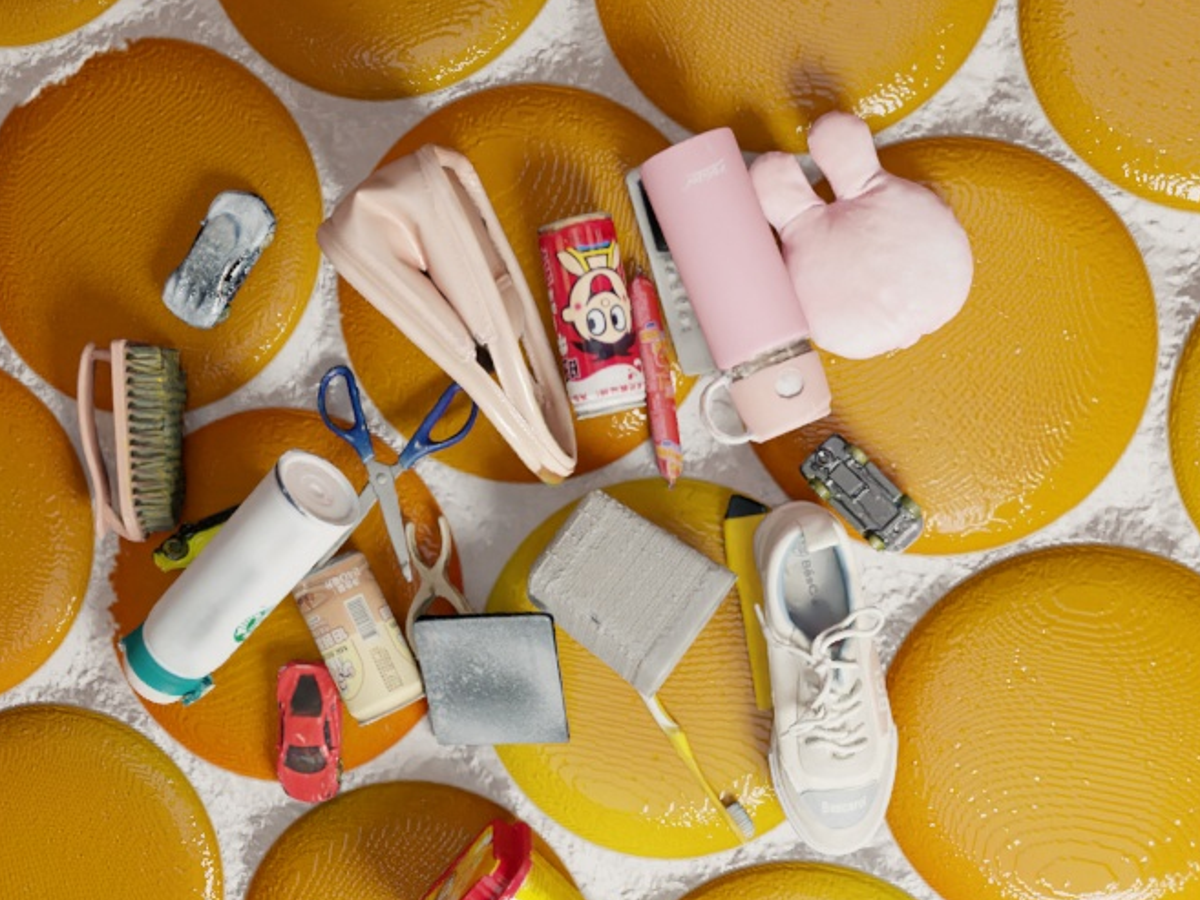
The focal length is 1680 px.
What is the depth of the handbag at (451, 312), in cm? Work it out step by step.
Edges: (332, 210), (574, 463)
Real span across the view ≈ 23.0 cm
Span in pixels = √((574 - 332)² + (463 - 210)²) = 350 px
Distance = focal length × real span / span in pixels = 1680 × 23.0 / 350 = 110.4 cm
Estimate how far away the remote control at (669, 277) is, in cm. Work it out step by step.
Edges: (627, 171), (706, 377)
Real span across the view ≈ 15.1 cm
Span in pixels = √((706 - 627)² + (377 - 171)²) = 221 px
Distance = focal length × real span / span in pixels = 1680 × 15.1 / 221 = 114.8 cm
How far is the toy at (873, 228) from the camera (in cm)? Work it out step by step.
Edges: (823, 115), (912, 346)
Real span across the view ≈ 16.3 cm
Span in pixels = √((912 - 823)² + (346 - 115)²) = 248 px
Distance = focal length × real span / span in pixels = 1680 × 16.3 / 248 = 110.4 cm
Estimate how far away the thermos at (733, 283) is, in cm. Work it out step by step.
Edges: (677, 143), (777, 437)
Real span across the view ≈ 20.3 cm
Span in pixels = √((777 - 677)² + (437 - 143)²) = 311 px
Distance = focal length × real span / span in pixels = 1680 × 20.3 / 311 = 109.7 cm
